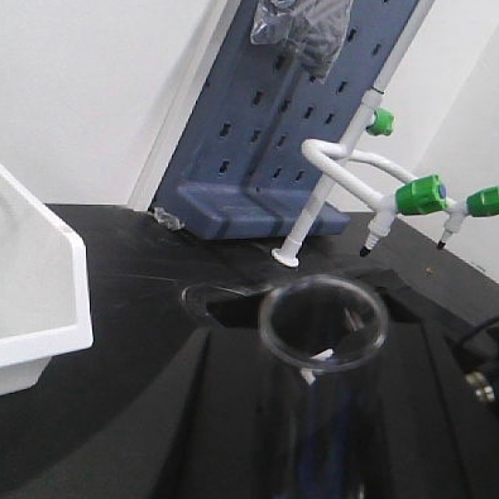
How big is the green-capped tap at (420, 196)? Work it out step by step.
True size ≈ 5.4 cm
Endpoints: (397, 203), (445, 190)
Apparent size = √((445 - 397)² + (203 - 190)²) = 50 px
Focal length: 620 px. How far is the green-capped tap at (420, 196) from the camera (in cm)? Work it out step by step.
Depth = focal length · true size / apparent size = 620 · 5.4 / 50 = 67.0 cm
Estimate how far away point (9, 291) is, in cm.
46.6
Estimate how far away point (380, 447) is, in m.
0.08
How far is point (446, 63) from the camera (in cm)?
133.8
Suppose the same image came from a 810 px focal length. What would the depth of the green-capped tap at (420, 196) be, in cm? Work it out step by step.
Depth = focal length · true size / apparent size = 810 · 5.4 / 50 = 87.5 cm
